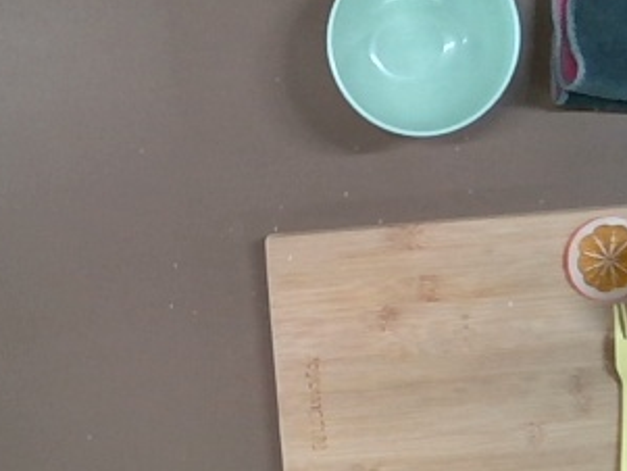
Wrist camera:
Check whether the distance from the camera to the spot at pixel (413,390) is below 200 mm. no
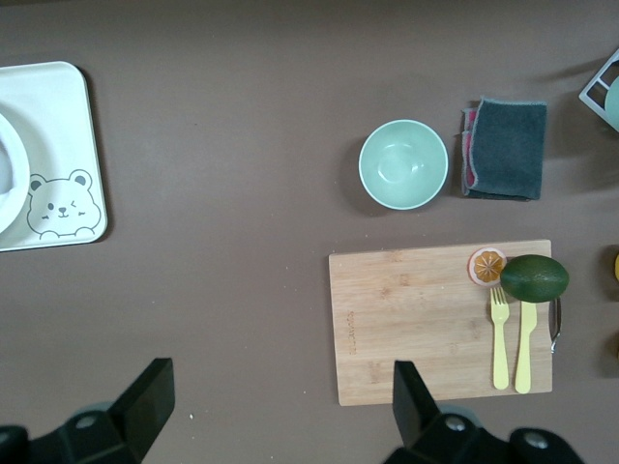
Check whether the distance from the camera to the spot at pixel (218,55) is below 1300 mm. yes
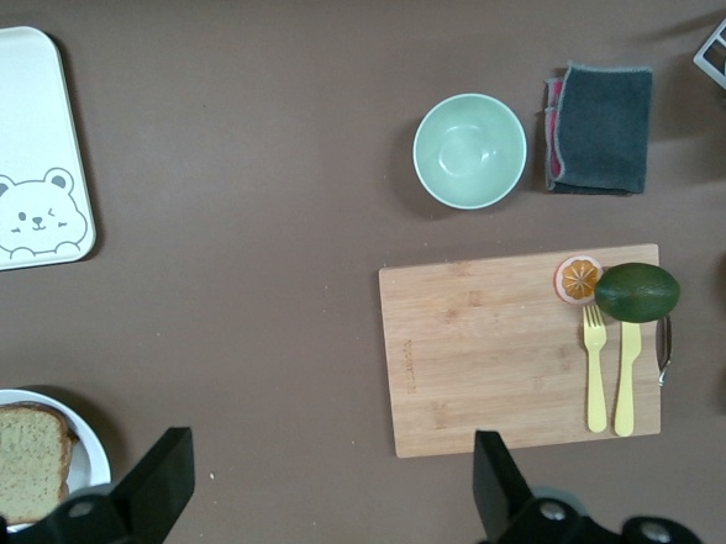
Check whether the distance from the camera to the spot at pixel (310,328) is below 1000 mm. yes
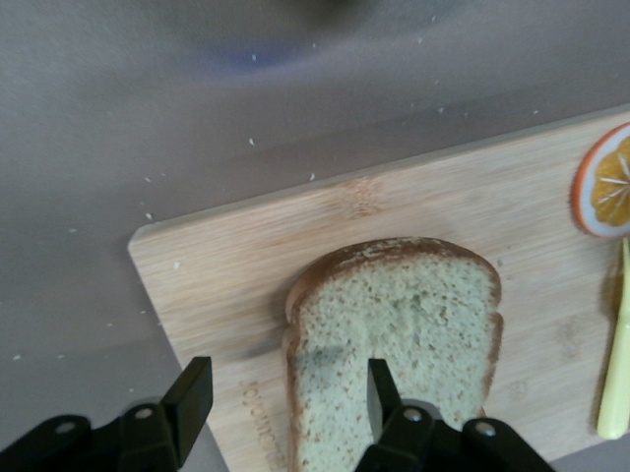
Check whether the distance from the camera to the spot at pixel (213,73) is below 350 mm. yes
